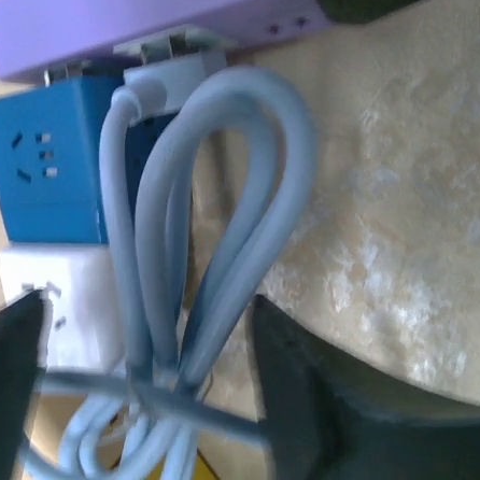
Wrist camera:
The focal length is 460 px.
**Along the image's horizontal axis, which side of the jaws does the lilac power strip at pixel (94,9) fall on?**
Left

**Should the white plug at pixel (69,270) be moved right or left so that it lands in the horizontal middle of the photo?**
Right

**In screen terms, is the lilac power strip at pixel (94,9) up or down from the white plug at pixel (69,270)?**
Up

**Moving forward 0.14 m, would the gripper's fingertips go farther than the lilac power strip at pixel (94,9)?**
Yes

